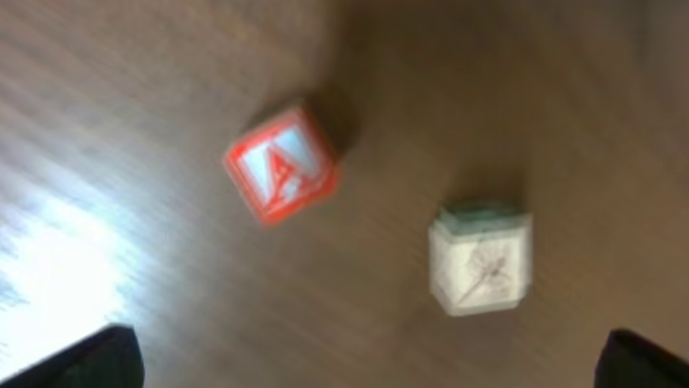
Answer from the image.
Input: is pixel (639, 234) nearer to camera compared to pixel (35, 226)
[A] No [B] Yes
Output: A
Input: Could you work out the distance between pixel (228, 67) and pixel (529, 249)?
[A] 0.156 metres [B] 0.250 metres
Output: A
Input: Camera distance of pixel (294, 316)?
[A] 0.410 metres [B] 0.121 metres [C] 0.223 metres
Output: C
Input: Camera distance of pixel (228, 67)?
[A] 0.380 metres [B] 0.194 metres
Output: B
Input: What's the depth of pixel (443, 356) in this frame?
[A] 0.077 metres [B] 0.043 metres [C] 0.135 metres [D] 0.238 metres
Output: D
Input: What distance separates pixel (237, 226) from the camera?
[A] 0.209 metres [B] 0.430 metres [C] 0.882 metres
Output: A
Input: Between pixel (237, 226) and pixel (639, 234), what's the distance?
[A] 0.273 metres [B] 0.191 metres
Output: B
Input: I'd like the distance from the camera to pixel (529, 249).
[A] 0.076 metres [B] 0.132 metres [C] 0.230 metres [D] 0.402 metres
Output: C
